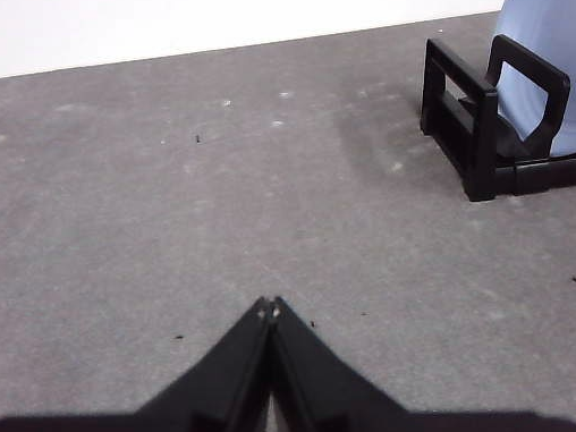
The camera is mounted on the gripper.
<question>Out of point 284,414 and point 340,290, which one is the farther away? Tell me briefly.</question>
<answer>Point 340,290, I'd say.</answer>
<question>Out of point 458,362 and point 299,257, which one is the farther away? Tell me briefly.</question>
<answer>Point 299,257, I'd say.</answer>
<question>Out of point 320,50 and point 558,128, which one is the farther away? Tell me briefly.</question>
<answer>Point 320,50, I'd say.</answer>
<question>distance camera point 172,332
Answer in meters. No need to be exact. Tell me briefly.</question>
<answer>Around 0.28m.</answer>
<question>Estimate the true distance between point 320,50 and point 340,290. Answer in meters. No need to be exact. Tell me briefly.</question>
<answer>0.43m</answer>
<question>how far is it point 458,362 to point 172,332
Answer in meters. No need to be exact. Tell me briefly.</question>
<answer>It comes to 0.14m.</answer>
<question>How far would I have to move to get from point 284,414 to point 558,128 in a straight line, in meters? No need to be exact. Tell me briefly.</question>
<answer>About 0.32m.</answer>
